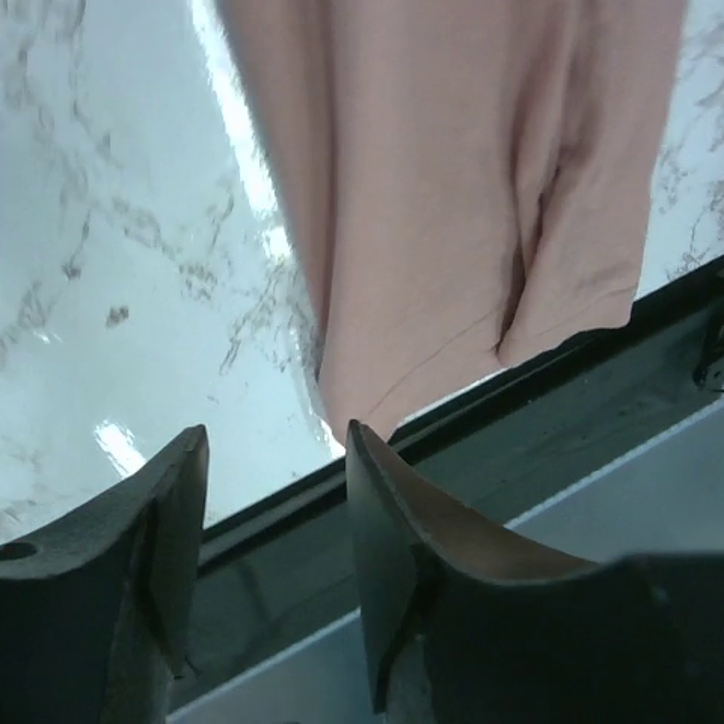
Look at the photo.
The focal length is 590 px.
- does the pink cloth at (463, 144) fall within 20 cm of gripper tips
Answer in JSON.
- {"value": true}
